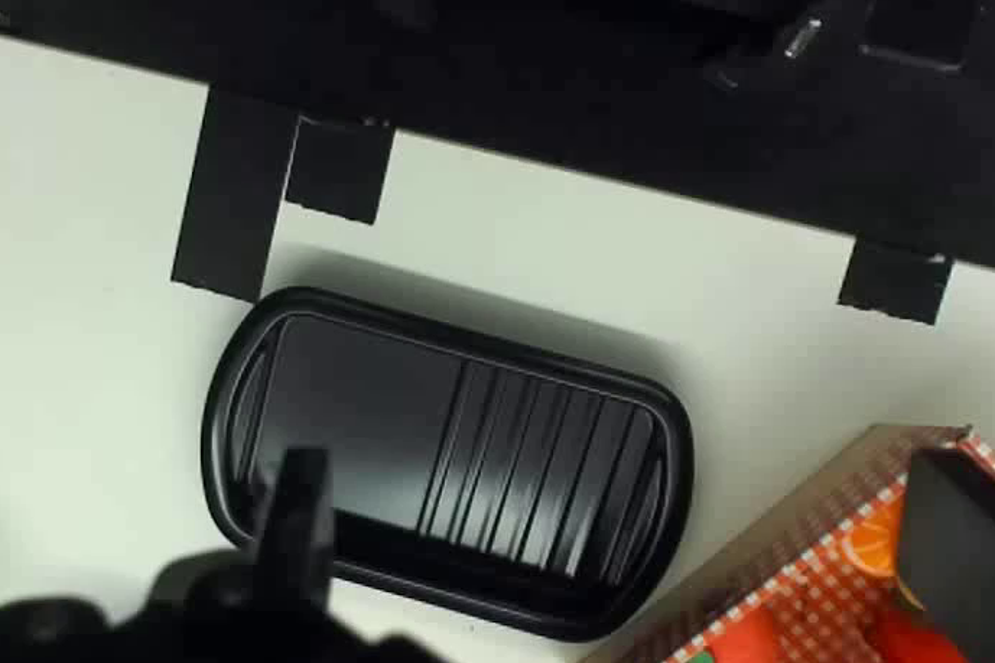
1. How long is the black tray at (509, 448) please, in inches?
~10.2 in
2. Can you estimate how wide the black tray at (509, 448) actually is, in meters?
~0.152 m
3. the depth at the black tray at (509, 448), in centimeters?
~58.1 cm
